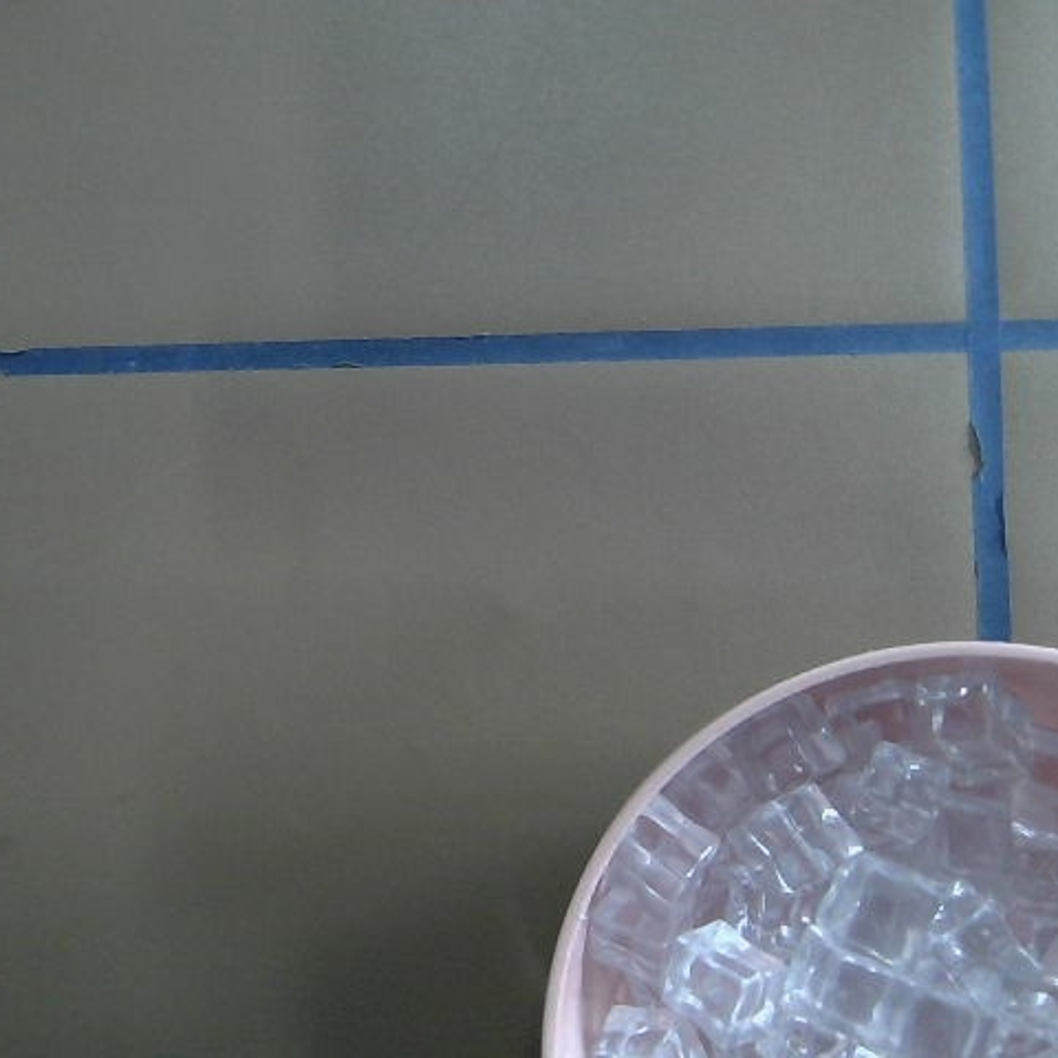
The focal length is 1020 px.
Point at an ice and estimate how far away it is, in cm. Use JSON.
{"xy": [724, 981], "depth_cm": 27.4}
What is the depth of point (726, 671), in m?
0.337
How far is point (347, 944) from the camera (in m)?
0.344
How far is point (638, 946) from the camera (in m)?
0.280
